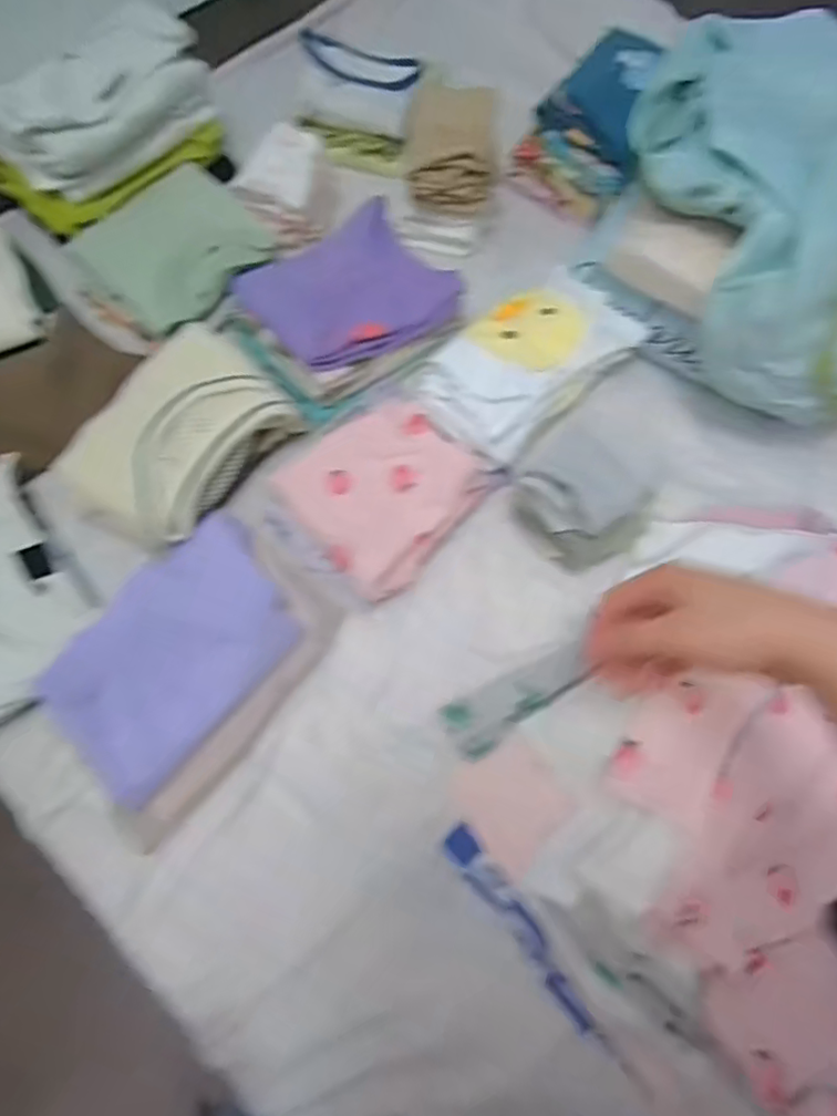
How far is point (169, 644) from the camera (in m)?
0.526
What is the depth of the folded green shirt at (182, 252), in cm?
72.8
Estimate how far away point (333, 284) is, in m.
0.671
